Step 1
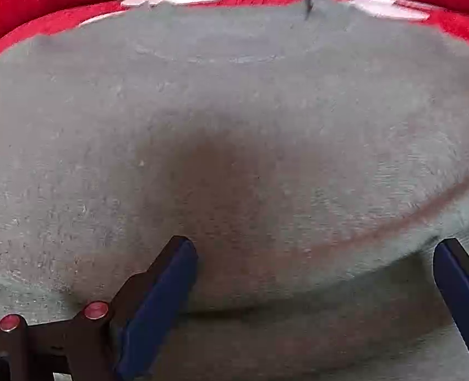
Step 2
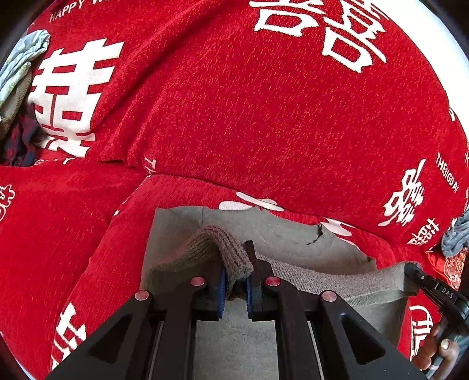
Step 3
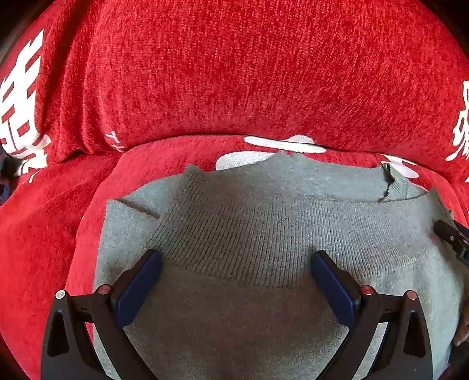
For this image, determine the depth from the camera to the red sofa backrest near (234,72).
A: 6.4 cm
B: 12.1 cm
B
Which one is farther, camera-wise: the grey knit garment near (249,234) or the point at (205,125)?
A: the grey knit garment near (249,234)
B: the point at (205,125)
B
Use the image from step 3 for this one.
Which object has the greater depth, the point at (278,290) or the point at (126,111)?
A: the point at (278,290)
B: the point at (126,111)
B
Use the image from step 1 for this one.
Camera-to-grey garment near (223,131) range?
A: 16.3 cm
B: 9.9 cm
A
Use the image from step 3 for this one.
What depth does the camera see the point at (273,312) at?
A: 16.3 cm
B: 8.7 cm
B
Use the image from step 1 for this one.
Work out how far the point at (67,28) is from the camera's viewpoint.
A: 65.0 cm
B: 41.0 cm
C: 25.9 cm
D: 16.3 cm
C
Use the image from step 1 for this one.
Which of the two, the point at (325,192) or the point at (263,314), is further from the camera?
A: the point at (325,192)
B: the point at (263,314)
A
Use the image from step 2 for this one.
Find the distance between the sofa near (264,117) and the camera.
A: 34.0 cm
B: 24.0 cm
B
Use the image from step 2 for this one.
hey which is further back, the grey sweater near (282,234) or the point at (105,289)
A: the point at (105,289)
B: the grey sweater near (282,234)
B
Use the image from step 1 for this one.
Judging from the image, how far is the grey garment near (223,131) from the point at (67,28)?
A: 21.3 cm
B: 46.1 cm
A
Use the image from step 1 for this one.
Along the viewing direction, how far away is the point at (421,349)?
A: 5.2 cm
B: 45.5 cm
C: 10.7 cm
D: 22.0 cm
C
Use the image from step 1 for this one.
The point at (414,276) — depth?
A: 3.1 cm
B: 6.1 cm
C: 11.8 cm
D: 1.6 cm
C
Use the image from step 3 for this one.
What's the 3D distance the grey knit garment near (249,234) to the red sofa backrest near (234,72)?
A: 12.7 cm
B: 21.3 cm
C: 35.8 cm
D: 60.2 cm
A
